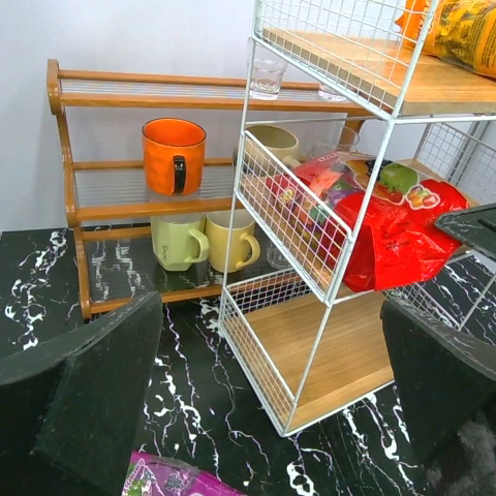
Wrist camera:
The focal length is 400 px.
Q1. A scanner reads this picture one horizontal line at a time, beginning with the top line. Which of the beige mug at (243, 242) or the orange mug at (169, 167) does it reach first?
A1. the orange mug

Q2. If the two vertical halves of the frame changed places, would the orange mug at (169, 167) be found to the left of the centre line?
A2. no

